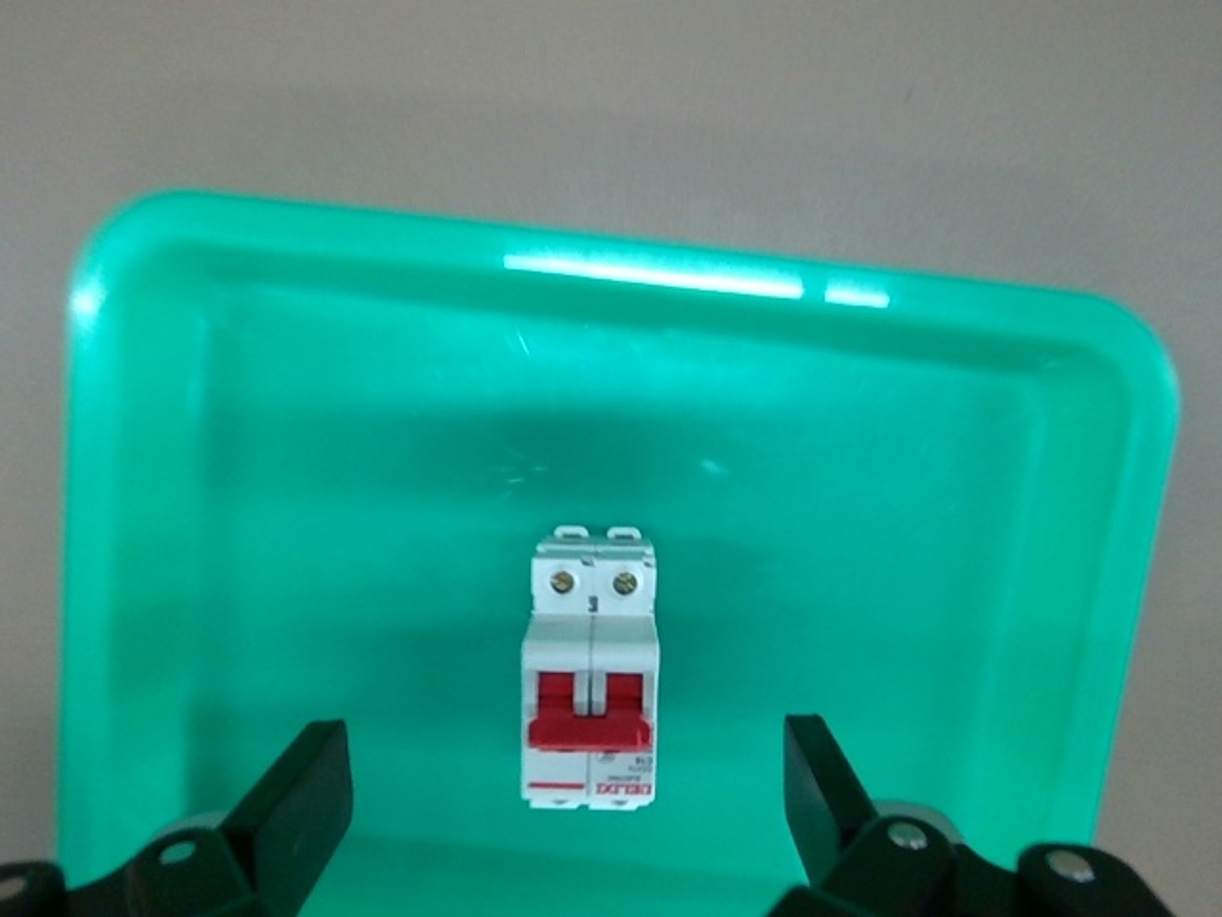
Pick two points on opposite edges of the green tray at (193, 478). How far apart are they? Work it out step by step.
Actual size ≈ 33.4 cm
Edges: (65, 533), (1132, 650)
Size in pixels = sqrt((1132 - 65)^2 + (650 - 533)^2) = 1073 px
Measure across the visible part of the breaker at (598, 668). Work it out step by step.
Actual size ≈ 3.6 cm
Edges: (521, 666), (657, 670)
Size in pixels = sqrt((657 - 521)^2 + (670 - 666)^2) = 136 px
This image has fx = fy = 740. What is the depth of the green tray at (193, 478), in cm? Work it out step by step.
Distance = focal length * actual size / size in pixels = 740 * 33.4 / 1073 = 23.0 cm
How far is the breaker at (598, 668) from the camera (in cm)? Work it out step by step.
Distance = focal length * actual size / size in pixels = 740 * 3.6 / 136 = 19.6 cm
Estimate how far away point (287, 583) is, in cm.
25.8
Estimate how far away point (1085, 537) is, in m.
0.23
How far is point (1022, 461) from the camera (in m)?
0.25
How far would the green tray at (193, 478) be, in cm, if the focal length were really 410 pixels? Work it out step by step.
Distance = focal length * actual size / size in pixels = 410 * 33.4 / 1073 = 12.8 cm
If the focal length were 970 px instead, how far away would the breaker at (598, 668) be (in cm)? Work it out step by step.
Distance = focal length * actual size / size in pixels = 970 * 3.6 / 136 = 25.7 cm
